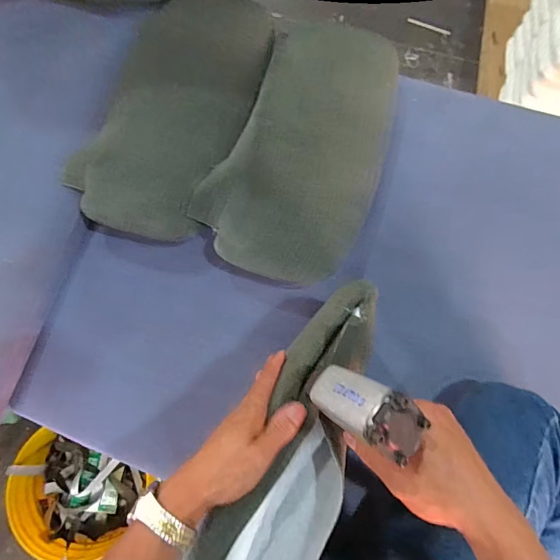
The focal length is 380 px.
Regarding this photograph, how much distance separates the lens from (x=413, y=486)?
11.27 inches

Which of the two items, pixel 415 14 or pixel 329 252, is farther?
pixel 415 14

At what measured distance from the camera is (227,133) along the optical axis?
60.5 centimetres

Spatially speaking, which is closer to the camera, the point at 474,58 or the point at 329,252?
the point at 329,252

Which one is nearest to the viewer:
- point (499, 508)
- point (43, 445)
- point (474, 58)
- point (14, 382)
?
point (499, 508)

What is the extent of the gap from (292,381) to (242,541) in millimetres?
143

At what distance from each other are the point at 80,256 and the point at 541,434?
67.1cm

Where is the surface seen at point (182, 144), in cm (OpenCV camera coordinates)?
(-15.2, -21.1, 59.7)

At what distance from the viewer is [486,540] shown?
0.875ft

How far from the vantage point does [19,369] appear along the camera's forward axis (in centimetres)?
56.6

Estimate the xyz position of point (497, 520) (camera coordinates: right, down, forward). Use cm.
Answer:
(15.3, 17.0, 27.0)

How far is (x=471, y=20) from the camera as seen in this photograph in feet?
4.998

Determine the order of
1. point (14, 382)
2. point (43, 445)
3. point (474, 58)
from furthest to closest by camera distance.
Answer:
1. point (474, 58)
2. point (43, 445)
3. point (14, 382)

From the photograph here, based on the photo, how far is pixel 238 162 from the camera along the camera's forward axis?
1.784ft

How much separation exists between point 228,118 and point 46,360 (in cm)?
46.5

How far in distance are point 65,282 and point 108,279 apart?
2.53 inches

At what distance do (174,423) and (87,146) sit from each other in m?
0.431

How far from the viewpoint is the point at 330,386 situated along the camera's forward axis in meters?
0.320

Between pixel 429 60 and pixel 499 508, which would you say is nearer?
pixel 499 508

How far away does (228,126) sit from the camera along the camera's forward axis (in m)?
0.605

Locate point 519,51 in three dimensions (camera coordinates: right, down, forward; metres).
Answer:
(0.825, -0.787, 1.320)

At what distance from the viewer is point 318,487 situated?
37.9cm

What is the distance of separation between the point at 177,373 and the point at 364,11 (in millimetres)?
1696
